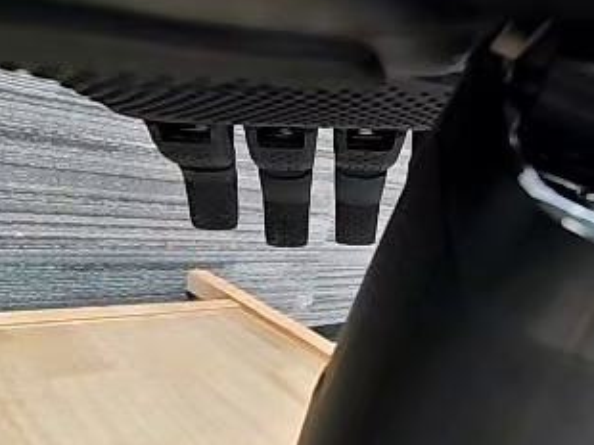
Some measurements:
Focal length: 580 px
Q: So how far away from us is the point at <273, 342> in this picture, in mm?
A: 548 mm
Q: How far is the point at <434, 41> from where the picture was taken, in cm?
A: 6.1 cm
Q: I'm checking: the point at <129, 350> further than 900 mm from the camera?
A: no
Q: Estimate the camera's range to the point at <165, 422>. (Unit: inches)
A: 15.9 in
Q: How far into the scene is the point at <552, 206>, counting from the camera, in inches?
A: 2.3 in
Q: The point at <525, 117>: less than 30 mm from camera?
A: no
